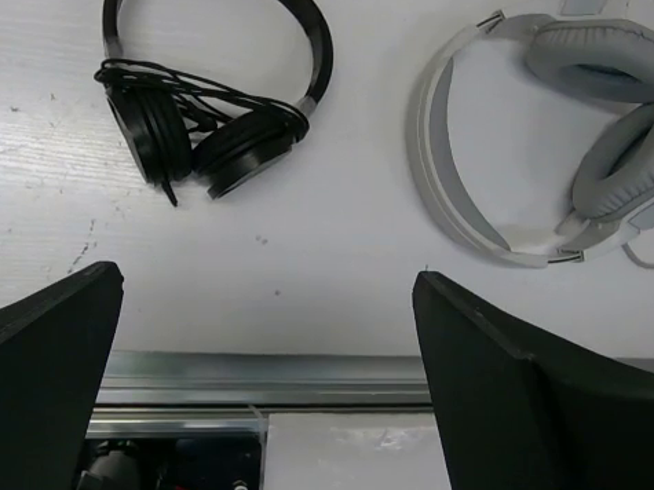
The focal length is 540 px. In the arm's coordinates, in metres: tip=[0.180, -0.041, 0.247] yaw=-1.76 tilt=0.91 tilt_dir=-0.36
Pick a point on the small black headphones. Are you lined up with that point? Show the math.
Small black headphones: at (159, 105)
Spot straight below the gripper: (208, 242)
Offset right in the picture ≈ -0.033 m
Offset up in the picture ≈ 0.083 m
Picture right, in the arm's axes = (cos(yaw), sin(yaw)) = (cos(-1.76), sin(-1.76)) = (-0.188, -0.982)
Picture up, in the arm's axes = (-sin(yaw), cos(yaw)) = (0.982, -0.188)
Move = offset right × picture right + offset up × picture up = -0.033 × (-0.188, -0.982) + 0.083 × (0.982, -0.188) = (0.088, 0.017) m
Goal = tip + move = (0.180, -0.041) + (0.088, 0.017) = (0.268, -0.024) m
Distance to move = √(0.088² + 0.017²) = 0.090 m
Lined up (within 0.02 m)? 0.090 ≥ 0.02, so no
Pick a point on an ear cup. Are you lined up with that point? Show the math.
Ear cup: at (639, 156)
Spot straight below the gripper: (208, 242)
Offset right in the picture ≈ 0.287 m
Offset up in the picture ≈ 0.063 m
Picture right, in the arm's axes = (cos(yaw), sin(yaw)) = (cos(-1.76), sin(-1.76)) = (-0.188, -0.982)
Picture up, in the arm's axes = (-sin(yaw), cos(yaw)) = (0.982, -0.188)
Move = offset right × picture right + offset up × picture up = 0.287 × (-0.188, -0.982) + 0.063 × (0.982, -0.188) = (0.008, -0.294) m
Goal = tip + move = (0.180, -0.041) + (0.008, -0.294) = (0.188, -0.335) m
Distance to move = √(0.008² + (-0.294)²) = 0.294 m
Lined up (within 0.02 m)? 0.294 ≥ 0.02, so no
